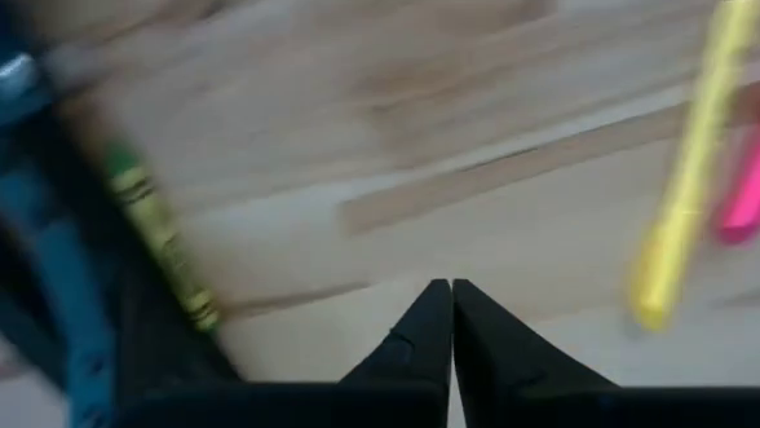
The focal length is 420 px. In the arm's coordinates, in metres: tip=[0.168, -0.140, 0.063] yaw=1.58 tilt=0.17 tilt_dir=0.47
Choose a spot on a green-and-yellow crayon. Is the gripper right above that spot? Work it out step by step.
Green-and-yellow crayon: at (158, 235)
Going straight down, the gripper lands at: (429, 194)
Error right in the image ~ -0.112 m
Error up in the image ~ -0.016 m
Image right, in the arm's axes = (cos(yaw), sin(yaw)) = (cos(1.58), sin(1.58)) = (-0.009, 1.000)
Image up, in the arm's axes = (-sin(yaw), cos(yaw)) = (-1.000, -0.009)
Move = error right * image right + error up * image up = -0.112 * (-0.009, 1.000) + (-0.016) * (-1.000, -0.009) = (0.017, -0.112) m
New position = tip + move = (0.168, -0.140) + (0.017, -0.112) = (0.185, -0.252) m
Distance to move = sqrt(0.017**2 + (-0.112)**2) = 0.113 m
Lined up (within 0.02 m)? 0.113 >= 0.02, so no
